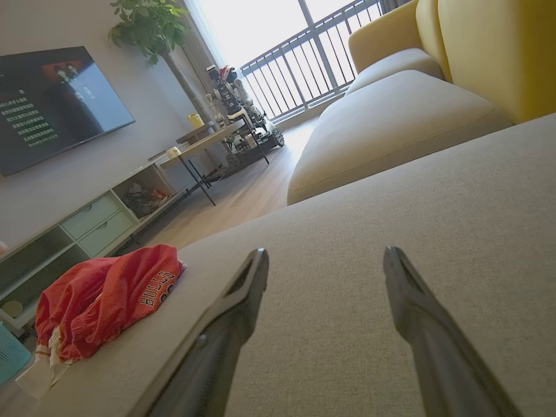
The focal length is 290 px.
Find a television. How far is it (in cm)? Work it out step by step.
Location: (37, 103)
Edges: (14, 54), (57, 154)
Span in the image = √((57 − 14)² + (154 − 54)²) = 109 px
True span ≈ 79.9 cm
Depth = focal length × true span / span in the image = 290 × 79.9 / 109 = 212.6 cm
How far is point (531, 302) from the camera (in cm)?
19.1
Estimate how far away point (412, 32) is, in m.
2.382
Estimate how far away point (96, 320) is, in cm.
39.4
